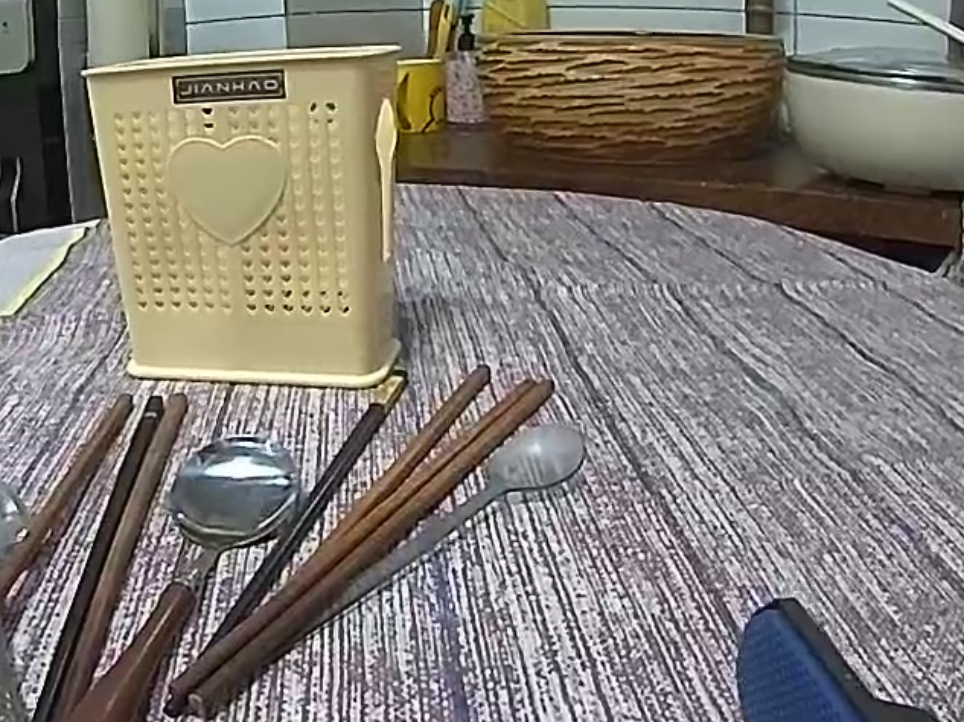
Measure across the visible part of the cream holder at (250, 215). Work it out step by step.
Real size ≈ 13.5 cm
Opposite edges: (110, 217), (395, 217)
Size in pixels = 395 - 110 = 285 px
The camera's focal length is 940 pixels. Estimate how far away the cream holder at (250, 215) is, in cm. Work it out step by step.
Depth = focal length × real size / size in pixels = 940 × 13.5 / 285 = 44.5 cm
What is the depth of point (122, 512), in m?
0.33
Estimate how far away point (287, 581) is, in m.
0.29
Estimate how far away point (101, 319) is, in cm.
54.9
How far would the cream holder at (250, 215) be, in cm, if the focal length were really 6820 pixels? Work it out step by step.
Depth = focal length × real size / size in pixels = 6820 × 13.5 / 285 = 323.1 cm
